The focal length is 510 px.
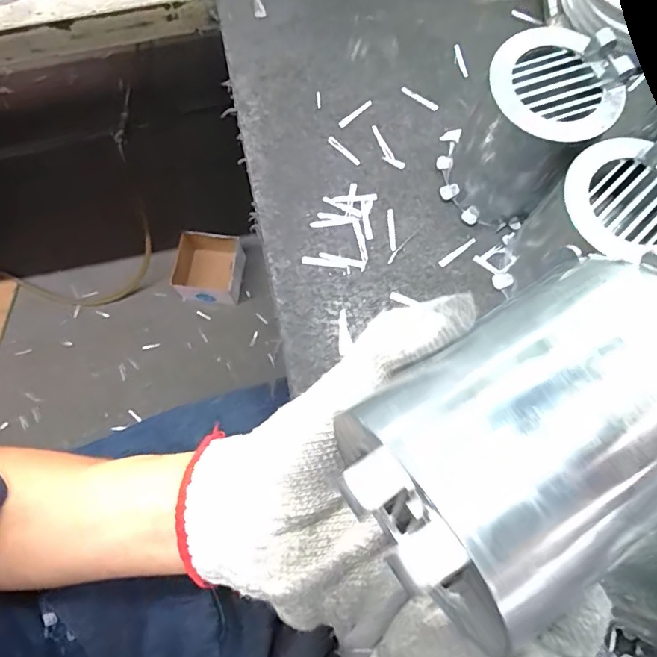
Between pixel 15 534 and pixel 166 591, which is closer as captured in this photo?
pixel 15 534

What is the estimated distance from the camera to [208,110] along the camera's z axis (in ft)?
4.106

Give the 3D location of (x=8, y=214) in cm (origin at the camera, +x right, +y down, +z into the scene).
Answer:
(-80.9, -28.8, 129.3)

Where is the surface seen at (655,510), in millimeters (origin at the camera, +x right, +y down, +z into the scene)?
(93, 52, 146)

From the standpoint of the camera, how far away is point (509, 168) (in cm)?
36.3

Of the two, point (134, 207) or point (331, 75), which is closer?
point (331, 75)

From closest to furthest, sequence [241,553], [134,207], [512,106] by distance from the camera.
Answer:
[241,553] → [512,106] → [134,207]

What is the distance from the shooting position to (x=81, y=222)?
137.0cm

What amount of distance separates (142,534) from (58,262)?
1366 mm

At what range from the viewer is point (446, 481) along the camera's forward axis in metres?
0.154

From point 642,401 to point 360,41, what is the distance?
436 millimetres

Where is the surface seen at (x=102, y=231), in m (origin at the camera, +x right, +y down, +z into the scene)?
(-0.620, -0.265, 1.404)

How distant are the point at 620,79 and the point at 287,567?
34.8cm

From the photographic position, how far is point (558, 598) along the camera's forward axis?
14.3 centimetres

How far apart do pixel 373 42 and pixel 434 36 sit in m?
0.058

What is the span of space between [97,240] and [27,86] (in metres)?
0.447

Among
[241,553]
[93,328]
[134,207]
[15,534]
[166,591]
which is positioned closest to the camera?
[241,553]

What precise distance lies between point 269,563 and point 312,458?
0.049 metres

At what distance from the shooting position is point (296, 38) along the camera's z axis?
1.564 feet

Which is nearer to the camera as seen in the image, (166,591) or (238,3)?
(166,591)

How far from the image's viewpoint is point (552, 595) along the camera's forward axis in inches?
5.62

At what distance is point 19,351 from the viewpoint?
1201mm

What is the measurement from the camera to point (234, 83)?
46.5cm
